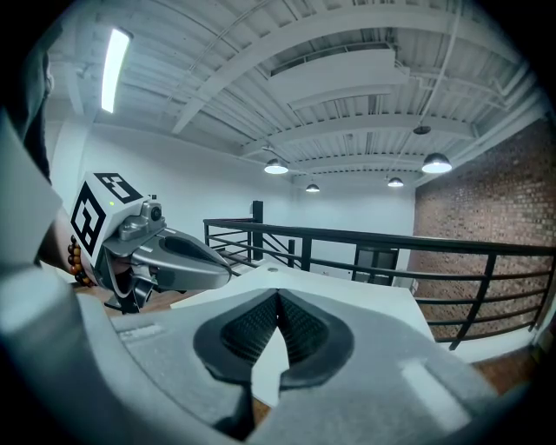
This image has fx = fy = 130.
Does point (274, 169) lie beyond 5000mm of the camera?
No.
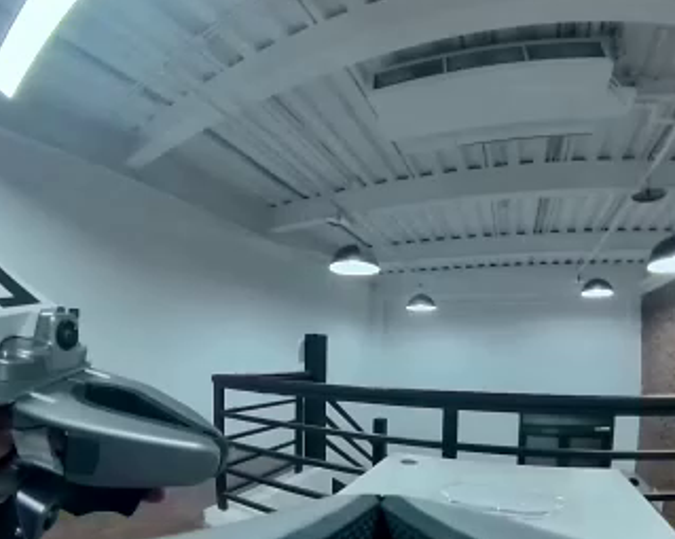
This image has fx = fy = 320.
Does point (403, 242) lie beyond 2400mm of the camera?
Yes.
